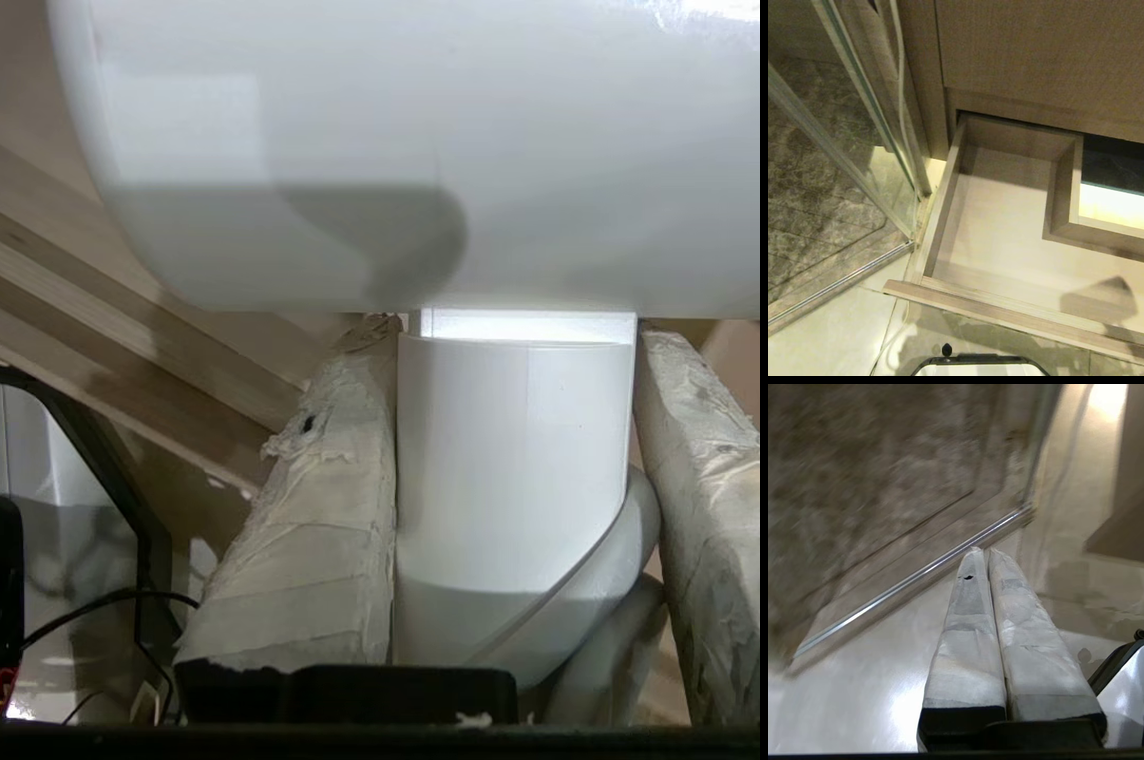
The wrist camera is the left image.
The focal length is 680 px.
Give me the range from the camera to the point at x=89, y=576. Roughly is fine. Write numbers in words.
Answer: Sixty-one centimetres
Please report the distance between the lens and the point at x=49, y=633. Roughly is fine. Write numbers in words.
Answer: Sixty-one centimetres
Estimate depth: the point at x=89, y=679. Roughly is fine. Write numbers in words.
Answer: Sixty-two centimetres
